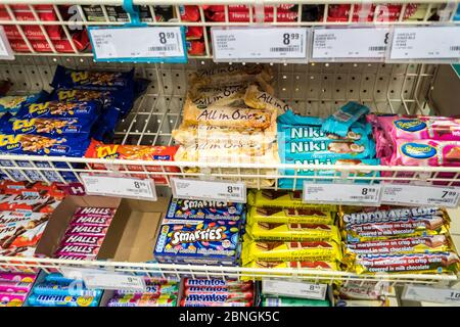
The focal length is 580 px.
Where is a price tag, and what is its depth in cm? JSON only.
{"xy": [138, 44], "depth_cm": 71.1}
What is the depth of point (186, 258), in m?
0.889
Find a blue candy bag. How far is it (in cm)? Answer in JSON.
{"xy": [343, 119], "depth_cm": 85.8}
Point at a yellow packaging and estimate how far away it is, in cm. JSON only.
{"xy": [289, 251], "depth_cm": 88.6}
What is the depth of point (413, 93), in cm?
95.2
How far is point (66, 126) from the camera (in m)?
0.866
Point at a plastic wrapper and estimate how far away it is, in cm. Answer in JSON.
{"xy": [289, 216], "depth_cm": 92.3}
